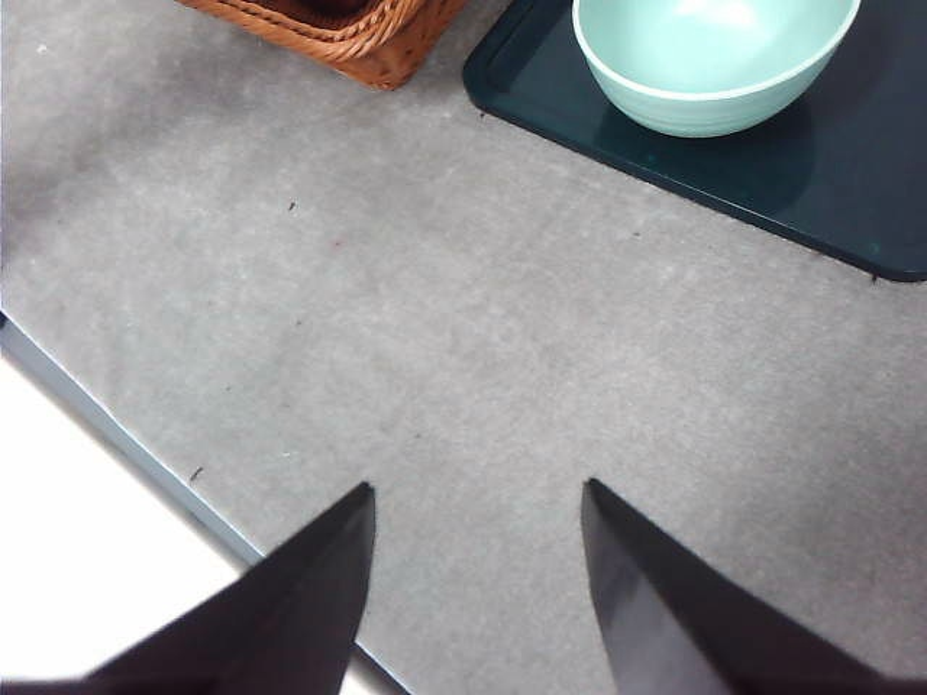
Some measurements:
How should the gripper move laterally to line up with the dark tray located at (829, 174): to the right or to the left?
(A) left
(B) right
B
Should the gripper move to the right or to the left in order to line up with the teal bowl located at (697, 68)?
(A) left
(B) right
B
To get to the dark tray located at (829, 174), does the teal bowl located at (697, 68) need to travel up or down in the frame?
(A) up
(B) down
B
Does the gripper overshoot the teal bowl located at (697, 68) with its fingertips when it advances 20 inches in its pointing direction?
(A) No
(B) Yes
B
